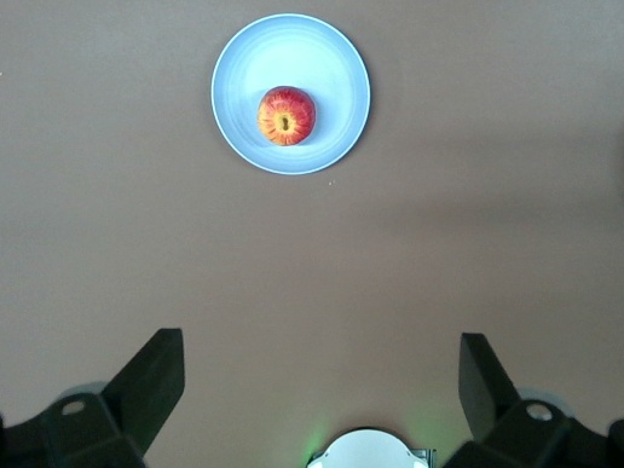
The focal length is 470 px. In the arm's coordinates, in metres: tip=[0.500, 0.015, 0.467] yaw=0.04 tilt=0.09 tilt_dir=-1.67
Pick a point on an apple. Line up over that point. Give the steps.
Apple: at (288, 116)
Going straight down, the gripper lands at: (348, 166)
Gap right in the image ≈ -0.068 m
Gap up in the image ≈ 0.071 m
Image right, in the arm's axes = (cos(yaw), sin(yaw)) = (cos(0.04), sin(0.04)) = (0.999, 0.040)
Image up, in the arm's axes = (-sin(yaw), cos(yaw)) = (-0.040, 0.999)
Move = gap right × image right + gap up × image up = -0.068 × (0.999, 0.040) + 0.071 × (-0.040, 0.999) = (-0.071, 0.068) m
Target = tip + move = (0.500, 0.015) + (-0.071, 0.068) = (0.429, 0.083) m
Distance to move = √((-0.071)² + 0.068²) = 0.098 m
Lined up already (within 0.02 m)? 0.098 ≥ 0.02, so no
